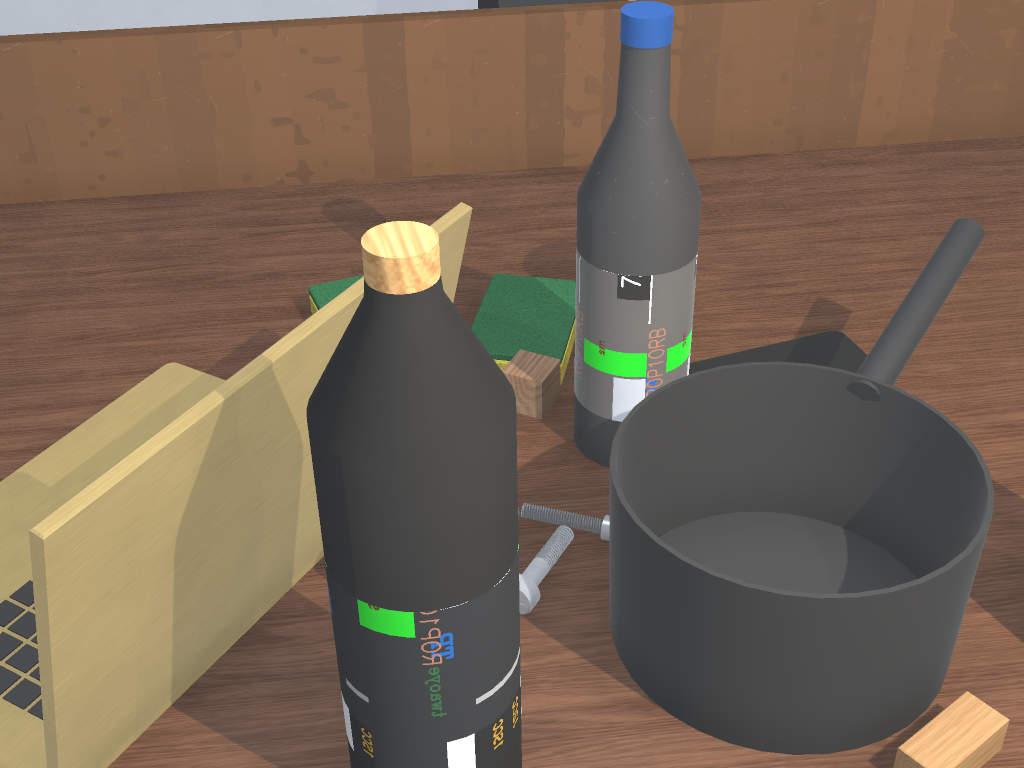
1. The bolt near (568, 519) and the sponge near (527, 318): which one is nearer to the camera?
bolt
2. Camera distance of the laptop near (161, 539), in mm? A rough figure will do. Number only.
627
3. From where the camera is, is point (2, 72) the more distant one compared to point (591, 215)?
yes
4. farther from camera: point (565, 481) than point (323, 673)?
yes
